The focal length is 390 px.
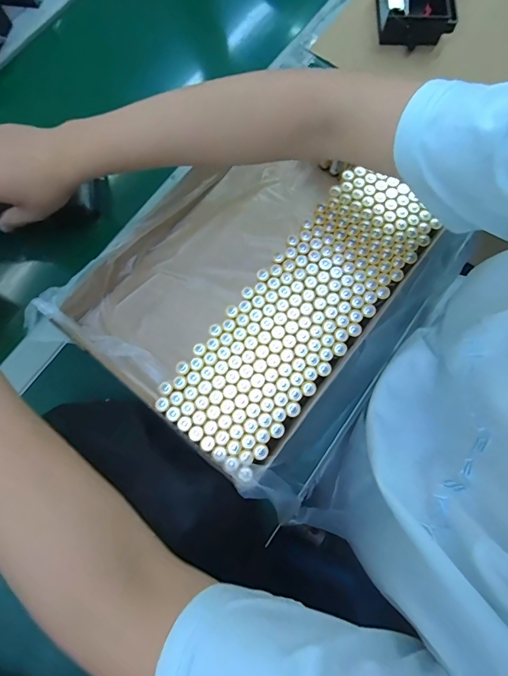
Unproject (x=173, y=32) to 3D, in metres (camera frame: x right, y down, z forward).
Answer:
(-0.187, -0.709, 0.850)

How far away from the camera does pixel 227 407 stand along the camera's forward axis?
37.0 centimetres

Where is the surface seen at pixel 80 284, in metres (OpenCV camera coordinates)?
(-0.173, -0.055, 0.389)

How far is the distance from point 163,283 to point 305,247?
0.552 feet

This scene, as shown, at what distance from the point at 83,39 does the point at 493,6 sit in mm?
817

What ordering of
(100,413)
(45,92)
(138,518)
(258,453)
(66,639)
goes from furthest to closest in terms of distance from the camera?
(45,92), (100,413), (258,453), (138,518), (66,639)

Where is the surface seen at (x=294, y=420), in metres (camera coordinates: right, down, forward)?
(0.038, 0.076, 0.367)

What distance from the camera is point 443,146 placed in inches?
9.88

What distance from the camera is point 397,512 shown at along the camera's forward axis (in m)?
0.267

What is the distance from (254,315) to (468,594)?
260mm

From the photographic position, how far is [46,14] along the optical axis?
53.0 cm

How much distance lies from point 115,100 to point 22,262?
0.676 metres

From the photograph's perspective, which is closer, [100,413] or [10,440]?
[10,440]

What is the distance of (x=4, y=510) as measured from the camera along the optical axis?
244 millimetres

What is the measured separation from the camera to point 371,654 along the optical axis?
8.35 inches

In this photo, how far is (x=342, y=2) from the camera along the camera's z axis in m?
0.505

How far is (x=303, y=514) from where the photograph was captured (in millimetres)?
422

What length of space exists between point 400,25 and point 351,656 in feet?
2.078

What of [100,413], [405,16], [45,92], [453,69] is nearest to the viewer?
[100,413]

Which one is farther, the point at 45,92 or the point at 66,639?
the point at 45,92

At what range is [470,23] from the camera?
675 millimetres

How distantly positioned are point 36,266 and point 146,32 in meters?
0.686

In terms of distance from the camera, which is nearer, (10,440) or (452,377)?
(10,440)
